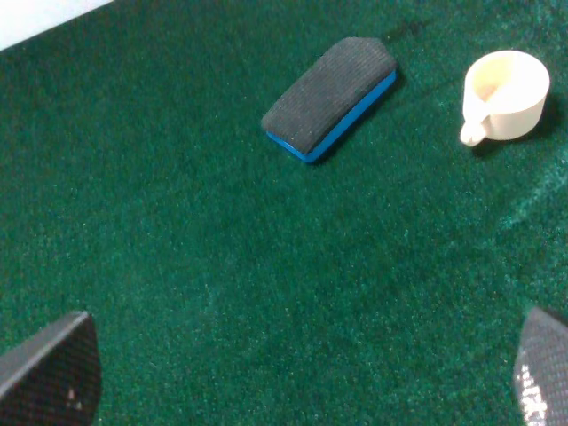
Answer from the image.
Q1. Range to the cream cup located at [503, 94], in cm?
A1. 39.1 cm

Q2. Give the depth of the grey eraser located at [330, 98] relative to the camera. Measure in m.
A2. 0.408 m

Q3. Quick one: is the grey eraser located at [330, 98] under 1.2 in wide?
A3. no

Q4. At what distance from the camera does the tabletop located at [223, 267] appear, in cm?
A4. 38.1 cm

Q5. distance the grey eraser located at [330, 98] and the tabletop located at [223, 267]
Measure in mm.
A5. 150 mm

